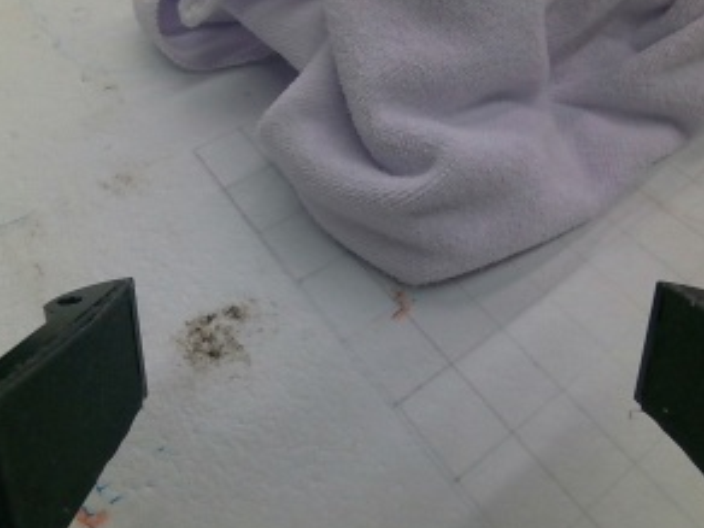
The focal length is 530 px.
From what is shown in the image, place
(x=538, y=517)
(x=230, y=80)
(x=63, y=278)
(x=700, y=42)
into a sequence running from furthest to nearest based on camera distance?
(x=230, y=80), (x=700, y=42), (x=63, y=278), (x=538, y=517)

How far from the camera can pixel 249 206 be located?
17.8cm

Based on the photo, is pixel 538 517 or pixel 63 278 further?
pixel 63 278

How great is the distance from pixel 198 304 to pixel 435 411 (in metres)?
0.075

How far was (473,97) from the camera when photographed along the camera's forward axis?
0.151 m

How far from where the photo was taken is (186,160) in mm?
190

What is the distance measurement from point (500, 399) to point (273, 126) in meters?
0.099

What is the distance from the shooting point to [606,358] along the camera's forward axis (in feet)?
0.493

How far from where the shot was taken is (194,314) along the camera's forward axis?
6.06 inches

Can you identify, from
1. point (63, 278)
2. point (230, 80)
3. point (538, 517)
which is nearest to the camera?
point (538, 517)

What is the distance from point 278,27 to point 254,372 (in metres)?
0.117

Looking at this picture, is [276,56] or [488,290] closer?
[488,290]

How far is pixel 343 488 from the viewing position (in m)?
0.128

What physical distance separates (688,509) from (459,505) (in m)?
0.056

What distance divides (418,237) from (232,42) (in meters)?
0.129

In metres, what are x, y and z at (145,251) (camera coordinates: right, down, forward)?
(-0.066, -0.004, 0.166)

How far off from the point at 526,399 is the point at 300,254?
7.9cm

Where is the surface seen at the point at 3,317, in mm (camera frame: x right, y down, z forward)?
(-104, 16, 151)

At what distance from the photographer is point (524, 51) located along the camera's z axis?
0.152m

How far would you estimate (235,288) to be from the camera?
159 millimetres

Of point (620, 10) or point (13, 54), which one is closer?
point (620, 10)

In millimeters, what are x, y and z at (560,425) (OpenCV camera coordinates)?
(55, 43, 139)

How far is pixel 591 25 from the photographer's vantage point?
0.595 ft
